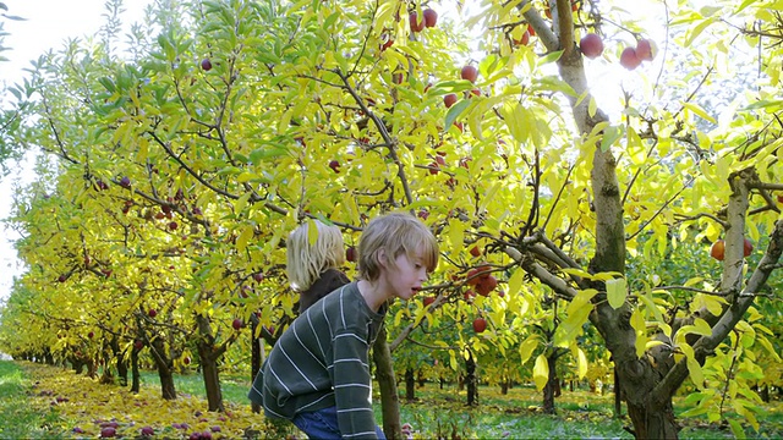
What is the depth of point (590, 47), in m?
2.260
